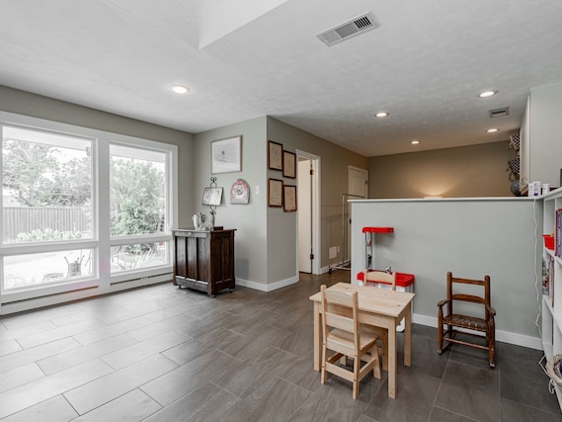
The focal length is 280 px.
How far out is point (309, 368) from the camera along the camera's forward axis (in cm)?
224

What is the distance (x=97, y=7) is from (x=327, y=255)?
16.2 feet

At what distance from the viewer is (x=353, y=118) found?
4351 millimetres

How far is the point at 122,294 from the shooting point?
4.31 m

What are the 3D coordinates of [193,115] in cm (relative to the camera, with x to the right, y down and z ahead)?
(-132, -145, 436)

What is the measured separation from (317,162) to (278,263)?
2.13m

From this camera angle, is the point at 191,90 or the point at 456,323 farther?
the point at 191,90

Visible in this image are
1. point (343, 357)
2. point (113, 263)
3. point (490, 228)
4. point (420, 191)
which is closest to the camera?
point (343, 357)

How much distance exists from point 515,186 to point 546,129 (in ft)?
2.33

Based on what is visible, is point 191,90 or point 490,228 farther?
point 191,90

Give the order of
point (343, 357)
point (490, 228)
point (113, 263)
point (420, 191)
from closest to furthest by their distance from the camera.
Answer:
point (343, 357) < point (490, 228) < point (113, 263) < point (420, 191)

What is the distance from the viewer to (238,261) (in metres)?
4.77

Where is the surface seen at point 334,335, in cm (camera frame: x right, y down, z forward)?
(39, 91, 206)

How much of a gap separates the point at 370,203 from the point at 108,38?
3032mm

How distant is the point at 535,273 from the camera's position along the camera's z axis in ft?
8.19

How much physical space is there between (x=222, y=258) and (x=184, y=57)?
8.73 feet

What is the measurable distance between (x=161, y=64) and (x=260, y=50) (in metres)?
1.04

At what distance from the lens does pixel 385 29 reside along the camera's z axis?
2163 mm

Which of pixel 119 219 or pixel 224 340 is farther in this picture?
pixel 119 219

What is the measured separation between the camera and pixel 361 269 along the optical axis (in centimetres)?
346

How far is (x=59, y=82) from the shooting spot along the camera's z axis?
329cm

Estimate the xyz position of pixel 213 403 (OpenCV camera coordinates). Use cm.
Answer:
(-43, 124, 186)

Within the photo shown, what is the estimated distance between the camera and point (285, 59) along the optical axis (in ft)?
8.73
